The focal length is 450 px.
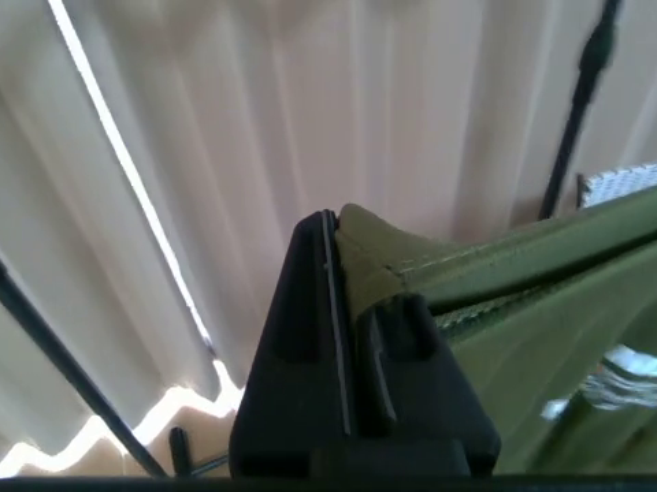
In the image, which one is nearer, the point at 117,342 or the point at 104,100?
the point at 104,100

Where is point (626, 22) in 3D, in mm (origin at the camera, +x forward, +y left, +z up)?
(880, -570, 431)

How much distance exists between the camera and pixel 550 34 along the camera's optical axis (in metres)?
0.821

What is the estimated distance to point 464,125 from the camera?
849 mm

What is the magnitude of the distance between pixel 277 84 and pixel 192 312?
0.468 metres

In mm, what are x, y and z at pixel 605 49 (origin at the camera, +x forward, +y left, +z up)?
(531, -321, 229)

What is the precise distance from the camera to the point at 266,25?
646 millimetres

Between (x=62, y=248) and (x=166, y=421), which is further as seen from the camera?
(x=166, y=421)

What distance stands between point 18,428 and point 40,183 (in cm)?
61.3

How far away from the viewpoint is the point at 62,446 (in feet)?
3.279

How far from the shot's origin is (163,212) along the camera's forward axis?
2.328 ft

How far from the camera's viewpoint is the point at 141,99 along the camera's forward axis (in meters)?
0.594

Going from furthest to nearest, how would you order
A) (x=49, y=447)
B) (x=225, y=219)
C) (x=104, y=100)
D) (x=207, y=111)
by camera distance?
1. (x=49, y=447)
2. (x=225, y=219)
3. (x=207, y=111)
4. (x=104, y=100)

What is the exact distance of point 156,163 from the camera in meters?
0.653

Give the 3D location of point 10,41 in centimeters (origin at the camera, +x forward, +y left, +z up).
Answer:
(50.6, 38.5, 24.8)

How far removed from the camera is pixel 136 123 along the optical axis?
23.49 inches

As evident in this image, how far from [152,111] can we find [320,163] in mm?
306

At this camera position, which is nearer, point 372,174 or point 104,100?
point 104,100

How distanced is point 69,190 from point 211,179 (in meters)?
0.223

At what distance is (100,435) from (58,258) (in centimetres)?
56.3

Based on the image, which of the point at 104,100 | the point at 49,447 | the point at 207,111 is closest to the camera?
the point at 104,100

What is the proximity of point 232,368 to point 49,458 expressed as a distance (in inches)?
18.87

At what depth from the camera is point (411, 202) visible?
969mm
